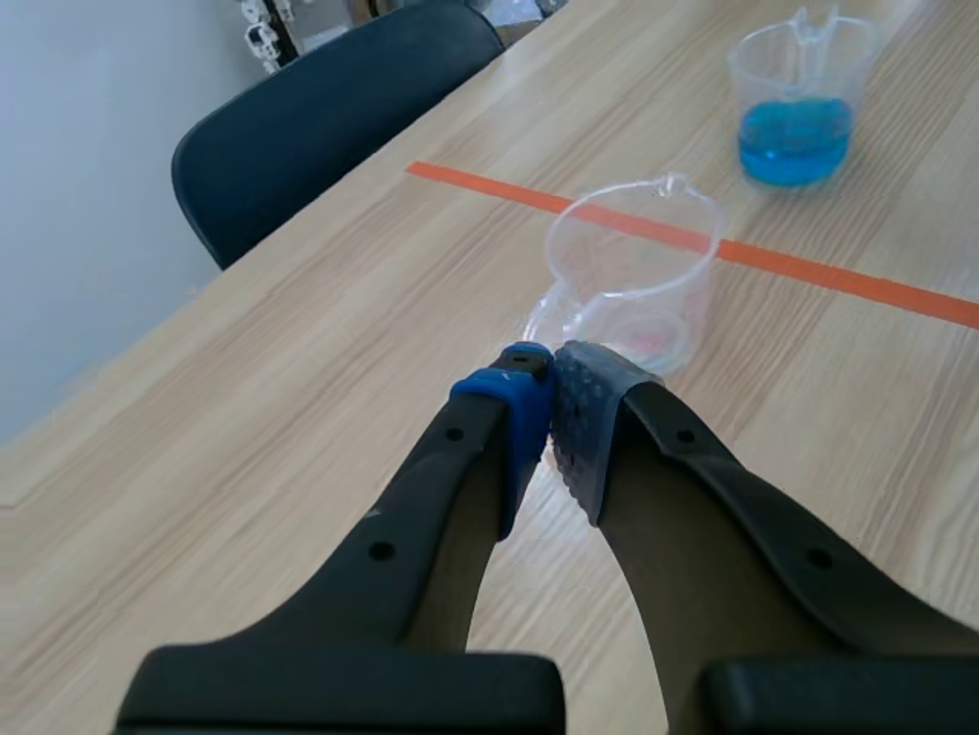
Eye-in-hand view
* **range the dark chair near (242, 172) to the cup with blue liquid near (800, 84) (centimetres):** 52
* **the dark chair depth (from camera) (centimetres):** 63
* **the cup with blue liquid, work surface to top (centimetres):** 8
